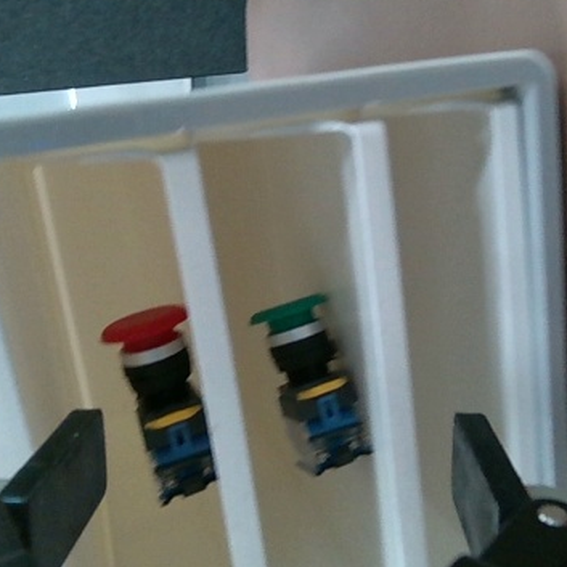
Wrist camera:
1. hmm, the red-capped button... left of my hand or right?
Left
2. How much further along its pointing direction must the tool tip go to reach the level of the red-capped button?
11.1cm
